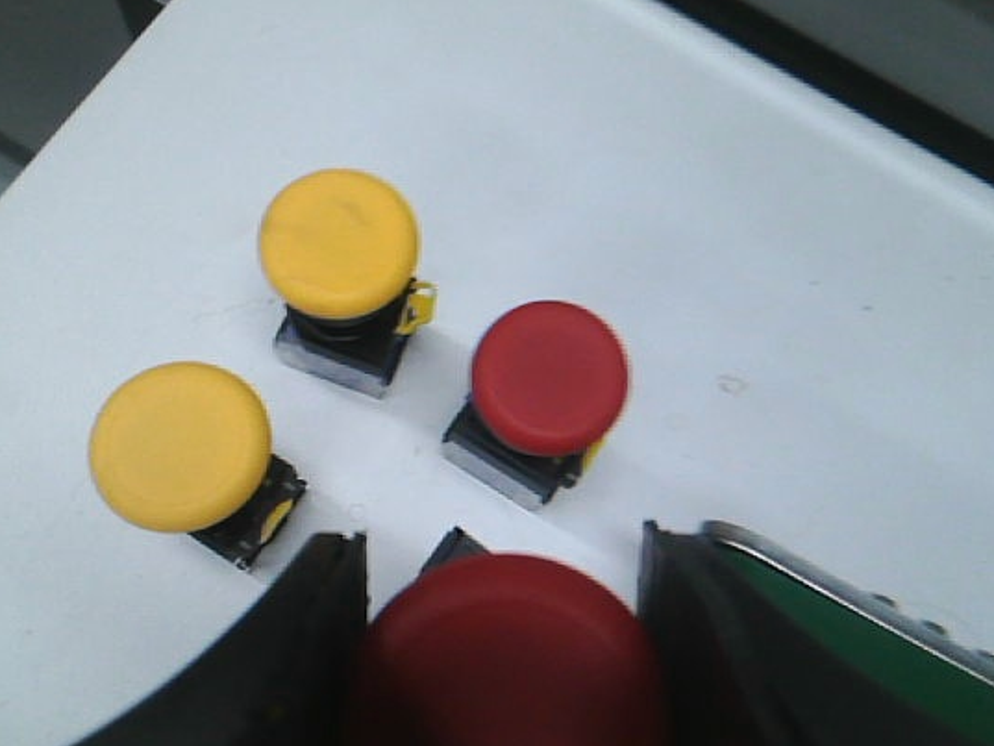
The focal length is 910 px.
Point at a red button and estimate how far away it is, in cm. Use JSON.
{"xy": [508, 708], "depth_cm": 10.2}
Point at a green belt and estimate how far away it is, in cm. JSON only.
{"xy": [943, 695], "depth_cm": 20.5}
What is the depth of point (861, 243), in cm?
31.8
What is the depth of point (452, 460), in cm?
27.7
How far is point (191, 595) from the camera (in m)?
0.26
